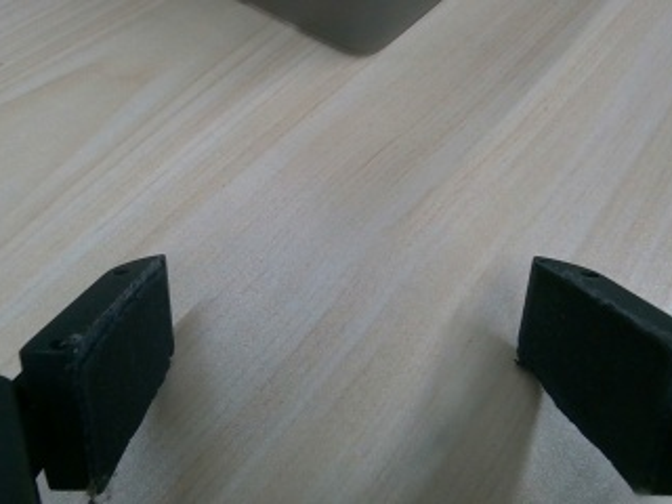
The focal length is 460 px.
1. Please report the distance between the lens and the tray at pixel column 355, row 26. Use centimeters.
14.8 cm.
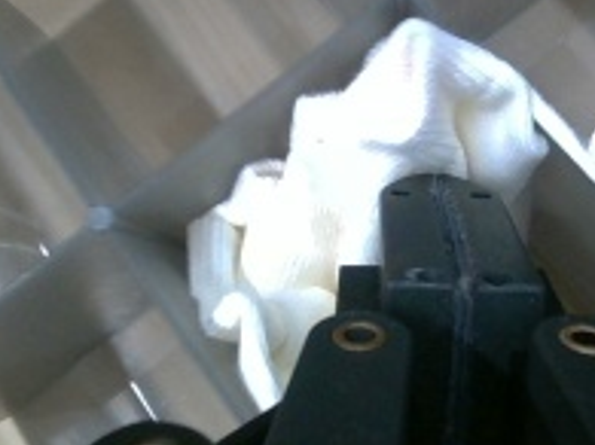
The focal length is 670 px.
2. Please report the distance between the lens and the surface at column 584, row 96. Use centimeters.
14.1 cm.
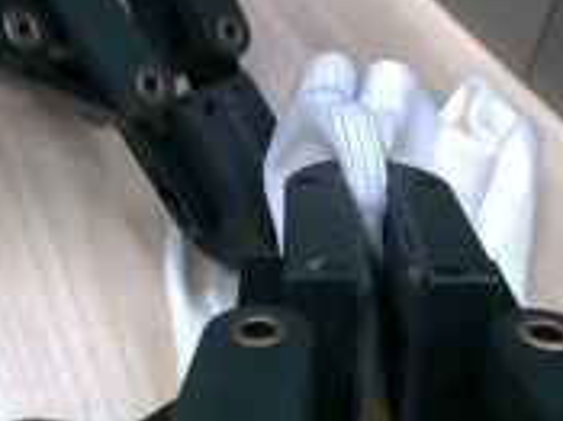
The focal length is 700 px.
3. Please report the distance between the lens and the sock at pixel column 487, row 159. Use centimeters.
13.5 cm.
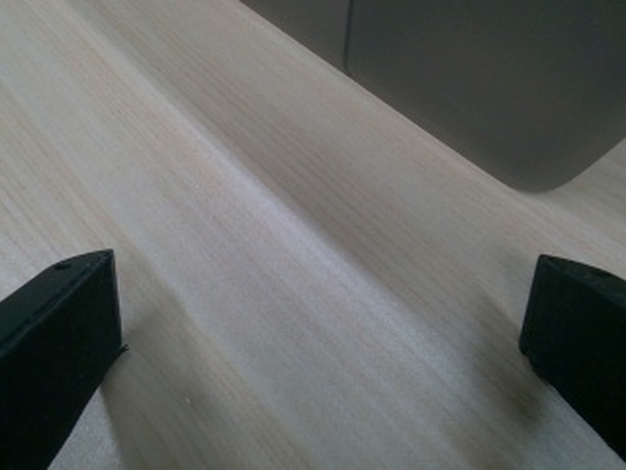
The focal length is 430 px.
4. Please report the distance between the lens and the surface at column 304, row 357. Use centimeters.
9.6 cm.
